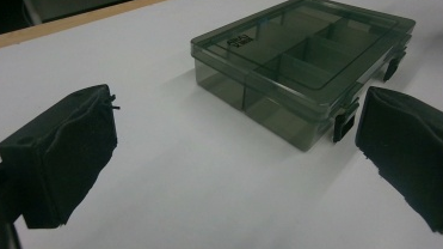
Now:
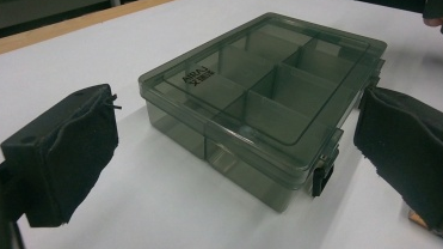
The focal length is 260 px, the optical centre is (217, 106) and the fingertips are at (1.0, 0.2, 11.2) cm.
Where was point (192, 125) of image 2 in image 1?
[235, 76]
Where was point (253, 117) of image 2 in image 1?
[286, 71]
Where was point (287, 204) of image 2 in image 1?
[311, 144]
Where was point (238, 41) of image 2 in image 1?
[275, 18]
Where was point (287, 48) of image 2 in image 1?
[319, 24]
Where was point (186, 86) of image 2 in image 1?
[231, 48]
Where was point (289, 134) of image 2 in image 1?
[315, 83]
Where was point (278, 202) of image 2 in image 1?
[304, 141]
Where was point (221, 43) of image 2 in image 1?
[260, 18]
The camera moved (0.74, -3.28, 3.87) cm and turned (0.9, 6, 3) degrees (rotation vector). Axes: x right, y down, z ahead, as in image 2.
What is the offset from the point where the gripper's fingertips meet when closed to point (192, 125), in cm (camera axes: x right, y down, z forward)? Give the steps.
Same point in image 1: (235, 76)
Lens distortion: small
Without the rotation = (235, 76) rotated by (-0.9, -6, -3) degrees = (206, 80)
Parallax in y = 80 − 125 = -45 px
Pixels from centre = 80 − 106 = -26 px
Depth = (focal length × move down − pixels from centre × move ahead) ÷ parallax = (260 × (-3.28) − (-26) × 3.87) ÷ (-45) = (-852.8 − (-100.62)) ÷ (-45) = -752.18 ÷ (-45) = 16.7 cm
Right of the camera = (x − centre x) × depth ÷ focal length = (192 − 217) × 16.7 ÷ 260 = -1.6 cm
Down from the camera = (y − centre y) × depth ÷ focal length = (125 − 106) × 16.7 ÷ 260 = 1.2 cm
Offset = (right, down, depth) − fingertips = (-1.6, 1.2, 16.7) − (1.0, 0.2, 11.2) = (-2.6, 1.0, 5.5) cm
Between the fingers? no
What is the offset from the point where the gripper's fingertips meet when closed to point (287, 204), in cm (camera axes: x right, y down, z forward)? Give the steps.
Same point in image 1: (311, 144)
Lens distortion: small
Without the rotation = (311, 144) rotated by (-0.9, -6, -3) degrees = (283, 143)
Parallax in y = 143 − 204 = -61 px
Pixels from centre = 143 − 106 = 37 px
Depth = (focal length × move down − pixels from centre × move ahead) ÷ parallax = (260 × (-3.28) − 37 × 3.87) ÷ (-61) = (-852.8 − 143.19) ÷ (-61) = -995.99 ÷ (-61) = 16.3 cm
Right of the camera = (x − centre x) × depth ÷ focal length = (287 − 217) × 16.3 ÷ 260 = 4.4 cm
Down from the camera = (y − centre y) × depth ÷ focal length = (204 − 106) × 16.3 ÷ 260 = 6.1 cm
Offset = (right, down, depth) − fingertips = (4.4, 6.1, 16.3) − (1.0, 0.2, 11.2) = (3.4, 5.9, 5.1) cm
Between the fingers? no
